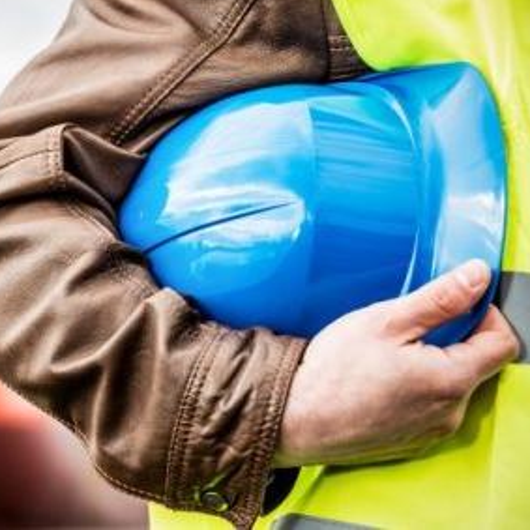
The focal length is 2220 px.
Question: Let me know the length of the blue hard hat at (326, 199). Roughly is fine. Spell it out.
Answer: twenty-six centimetres

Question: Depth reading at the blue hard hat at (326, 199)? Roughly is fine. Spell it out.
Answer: one hundred forty-seven centimetres

